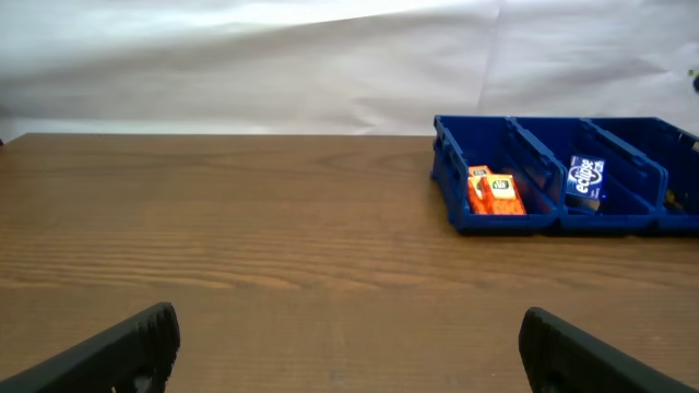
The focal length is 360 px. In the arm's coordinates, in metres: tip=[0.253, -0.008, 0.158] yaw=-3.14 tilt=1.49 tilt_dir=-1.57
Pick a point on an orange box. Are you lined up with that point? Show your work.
Orange box: pixel (500, 194)
Going straight down, the gripper lands: below the picture
Gap right in the picture ~ 0.157 m
Gap up in the picture ~ 0.276 m
Picture right, in the arm's axes = (cos(yaw), sin(yaw)) = (cos(-3.14), sin(-3.14)) = (-1.000, -0.002)
Picture up, in the arm's axes = (-sin(yaw), cos(yaw)) = (0.002, -1.000)
Move = gap right * picture right + gap up * picture up = 0.157 * (-1.000, -0.002) + 0.276 * (0.002, -1.000) = (-0.156, -0.276) m
Target = tip + move = (0.253, -0.008) + (-0.156, -0.276) = (0.097, -0.284) m
Distance to move = sqrt((-0.156)**2 + (-0.276)**2) = 0.317 m
Lined up (within 0.02 m)? 0.317 >= 0.02, so no
